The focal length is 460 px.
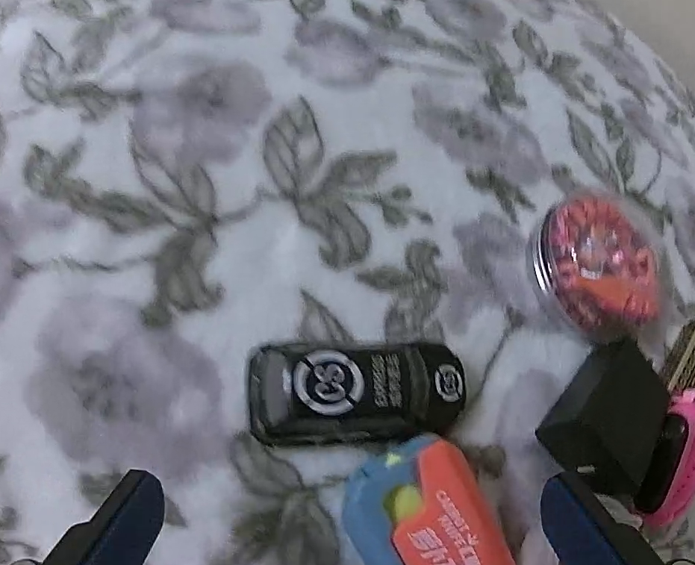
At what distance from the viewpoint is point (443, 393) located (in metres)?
0.141

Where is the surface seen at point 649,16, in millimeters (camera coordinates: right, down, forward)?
(287, -273, 319)

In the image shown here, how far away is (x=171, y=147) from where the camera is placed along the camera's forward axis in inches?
6.81

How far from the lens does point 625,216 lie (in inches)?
7.13

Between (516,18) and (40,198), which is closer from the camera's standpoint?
(40,198)

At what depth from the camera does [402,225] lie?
7.10 inches

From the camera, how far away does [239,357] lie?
14.7 cm

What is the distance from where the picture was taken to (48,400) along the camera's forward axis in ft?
0.416

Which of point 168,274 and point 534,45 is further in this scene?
point 534,45

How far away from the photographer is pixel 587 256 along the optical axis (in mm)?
166

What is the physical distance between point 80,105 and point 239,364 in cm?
14.2

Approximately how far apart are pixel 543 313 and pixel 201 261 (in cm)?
13.7

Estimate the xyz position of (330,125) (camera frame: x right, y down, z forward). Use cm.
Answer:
(-0.7, -6.9, 19.3)

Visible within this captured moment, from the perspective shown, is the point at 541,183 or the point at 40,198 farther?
the point at 541,183

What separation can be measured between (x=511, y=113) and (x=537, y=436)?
166 millimetres

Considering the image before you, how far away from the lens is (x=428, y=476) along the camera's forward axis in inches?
4.67

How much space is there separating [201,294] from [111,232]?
0.044m

